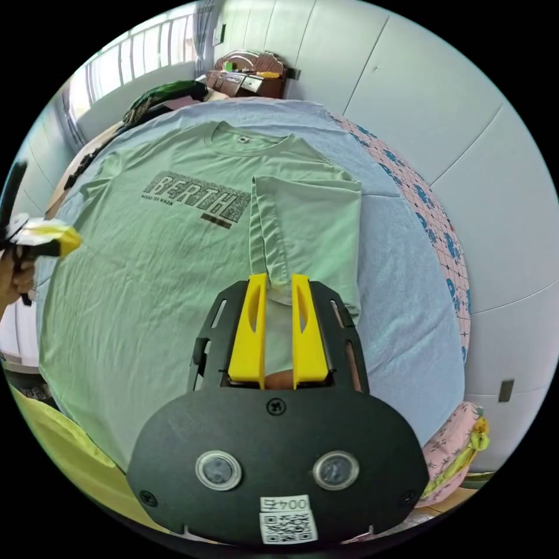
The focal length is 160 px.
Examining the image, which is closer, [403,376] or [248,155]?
[403,376]

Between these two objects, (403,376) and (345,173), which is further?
(345,173)

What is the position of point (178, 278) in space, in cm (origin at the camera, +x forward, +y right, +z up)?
(18.6, -13.5, 0.5)

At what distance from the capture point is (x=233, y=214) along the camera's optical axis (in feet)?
0.738

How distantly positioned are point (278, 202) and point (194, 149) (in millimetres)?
258

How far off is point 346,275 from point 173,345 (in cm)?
24.2

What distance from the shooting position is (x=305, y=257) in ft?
0.730

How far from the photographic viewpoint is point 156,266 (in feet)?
0.605

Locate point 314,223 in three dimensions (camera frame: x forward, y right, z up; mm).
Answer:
(241, 51, 92)

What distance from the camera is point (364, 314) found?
0.711 feet

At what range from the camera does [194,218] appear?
0.213 m

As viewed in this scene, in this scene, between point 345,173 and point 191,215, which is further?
point 345,173

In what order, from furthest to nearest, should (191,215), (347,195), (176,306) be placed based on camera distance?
1. (347,195)
2. (191,215)
3. (176,306)

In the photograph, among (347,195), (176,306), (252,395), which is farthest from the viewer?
(347,195)

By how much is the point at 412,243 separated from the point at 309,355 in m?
0.370

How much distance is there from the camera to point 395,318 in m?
0.225

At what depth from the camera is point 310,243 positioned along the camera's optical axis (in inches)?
9.06

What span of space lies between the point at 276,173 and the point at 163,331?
0.314 m

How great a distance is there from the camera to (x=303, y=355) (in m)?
0.067

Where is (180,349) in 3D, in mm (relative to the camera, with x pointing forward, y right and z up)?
(164, -122, -81)

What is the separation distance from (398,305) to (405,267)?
0.084 m

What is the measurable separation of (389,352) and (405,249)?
0.680ft

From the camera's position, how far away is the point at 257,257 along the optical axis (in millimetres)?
209
